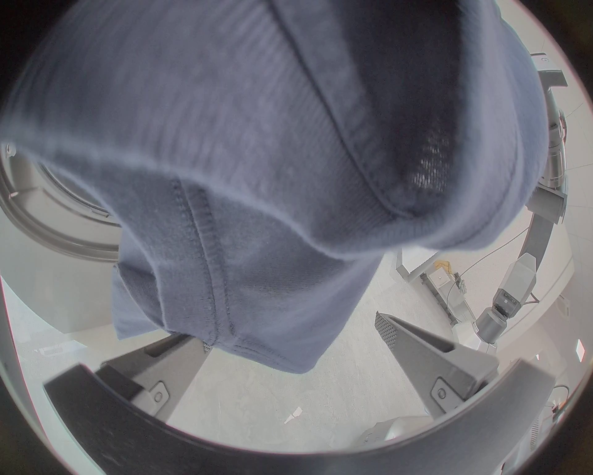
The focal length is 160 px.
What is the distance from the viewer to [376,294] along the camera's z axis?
97.9cm

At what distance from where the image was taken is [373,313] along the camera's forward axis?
2.643 ft

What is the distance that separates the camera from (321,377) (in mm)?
414

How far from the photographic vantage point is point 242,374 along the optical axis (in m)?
0.319

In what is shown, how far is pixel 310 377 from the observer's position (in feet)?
1.308

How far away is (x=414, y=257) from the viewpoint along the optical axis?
1.514 meters

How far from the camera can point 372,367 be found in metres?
0.531

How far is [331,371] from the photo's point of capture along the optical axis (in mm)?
445

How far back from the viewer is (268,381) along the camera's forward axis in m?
0.337
